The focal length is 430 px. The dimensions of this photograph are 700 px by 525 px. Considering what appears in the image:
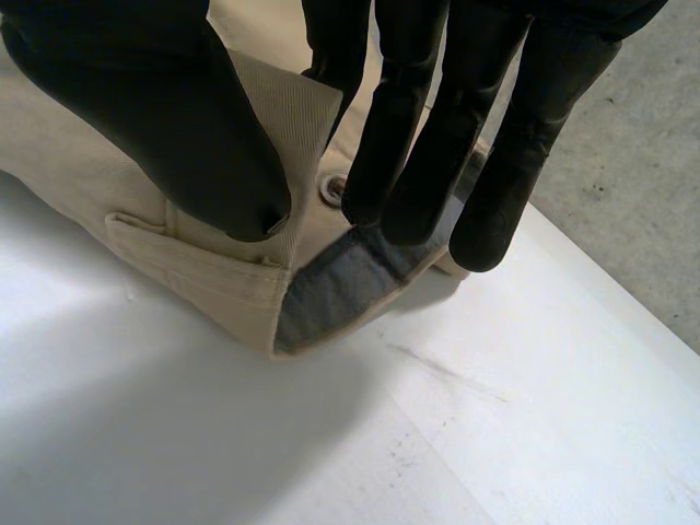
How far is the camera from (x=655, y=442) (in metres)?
0.295

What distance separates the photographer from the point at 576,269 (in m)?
0.515

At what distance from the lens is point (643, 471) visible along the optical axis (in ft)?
0.850

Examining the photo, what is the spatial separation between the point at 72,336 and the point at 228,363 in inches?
1.98

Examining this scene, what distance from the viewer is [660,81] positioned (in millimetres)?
540

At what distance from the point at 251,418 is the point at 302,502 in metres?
0.031

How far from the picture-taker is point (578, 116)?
0.598 m

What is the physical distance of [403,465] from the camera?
16.7 centimetres

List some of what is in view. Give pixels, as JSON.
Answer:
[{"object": "button", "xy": [329, 189]}, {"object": "waistband", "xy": [186, 268]}]

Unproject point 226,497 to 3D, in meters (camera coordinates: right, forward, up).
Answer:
(-0.035, 0.125, -0.070)

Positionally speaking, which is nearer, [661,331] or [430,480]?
[430,480]

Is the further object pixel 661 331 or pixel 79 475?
pixel 661 331

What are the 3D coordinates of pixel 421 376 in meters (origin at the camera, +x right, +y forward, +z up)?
(0.037, 0.210, -0.057)

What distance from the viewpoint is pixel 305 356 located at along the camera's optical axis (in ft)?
0.586

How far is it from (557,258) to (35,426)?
0.508 meters

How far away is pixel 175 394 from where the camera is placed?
138mm

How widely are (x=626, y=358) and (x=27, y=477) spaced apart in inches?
17.02

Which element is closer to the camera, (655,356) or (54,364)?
(54,364)
